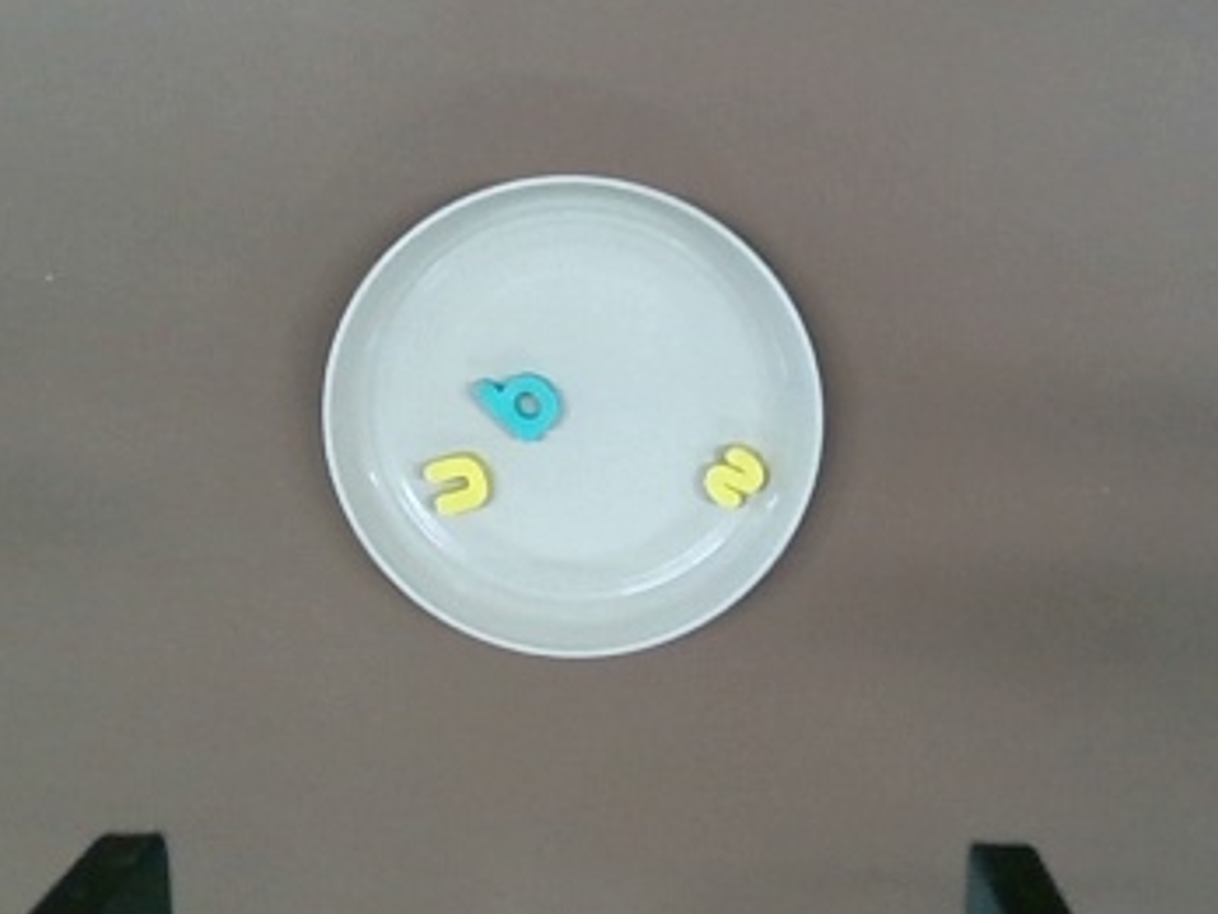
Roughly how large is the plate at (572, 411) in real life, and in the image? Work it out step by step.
Real size: about 19.8 cm
Edge pixels: (323, 416), (820, 416)
Size in the image = 820 - 323 = 497 px
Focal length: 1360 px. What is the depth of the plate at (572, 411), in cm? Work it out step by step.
Depth = focal length * real size / size in the image = 1360 * 19.8 / 497 = 54.2 cm
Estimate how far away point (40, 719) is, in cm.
59.8
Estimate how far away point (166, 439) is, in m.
0.568
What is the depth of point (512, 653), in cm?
58.8
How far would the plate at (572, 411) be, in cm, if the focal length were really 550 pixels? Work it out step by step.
Depth = focal length * real size / size in the image = 550 * 19.8 / 497 = 21.9 cm
